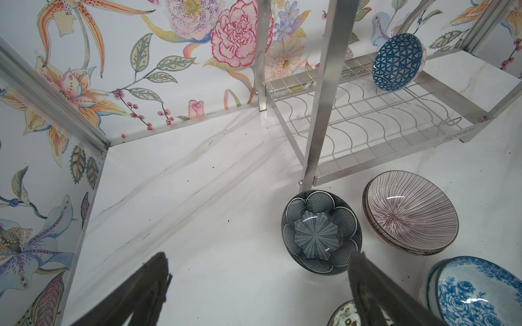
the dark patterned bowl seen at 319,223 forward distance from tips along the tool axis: 17.3cm
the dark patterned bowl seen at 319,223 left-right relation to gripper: right
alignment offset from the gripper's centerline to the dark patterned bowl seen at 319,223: right by 10.9cm / down by 14.8cm
